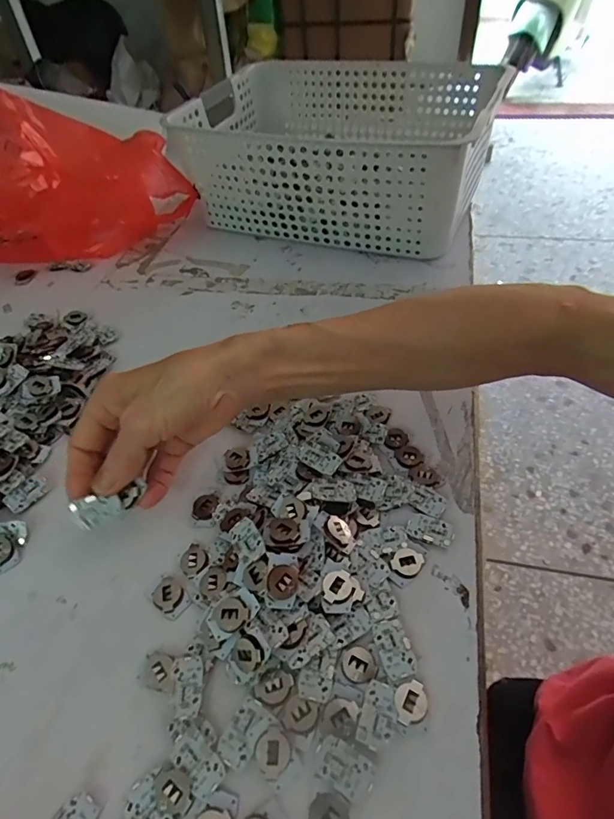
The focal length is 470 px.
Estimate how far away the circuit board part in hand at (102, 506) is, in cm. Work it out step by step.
Opposite edges: (70, 512), (146, 485)
Actual size: about 5.1 cm
Size in pixels = sqrt((146 - 70)^2 + (512 - 485)^2) = 81 px
Depth = focal length * actual size / size in pixels = 470 * 5.1 / 81 = 29.6 cm
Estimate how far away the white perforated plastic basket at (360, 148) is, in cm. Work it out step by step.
Opposite edges: (167, 153), (485, 164)
Actual size: about 39.5 cm
Size in pixels = sqrt((485 - 167)^2 + (164 - 153)^2) = 318 px
Depth = focal length * actual size / size in pixels = 470 * 39.5 / 318 = 58.4 cm
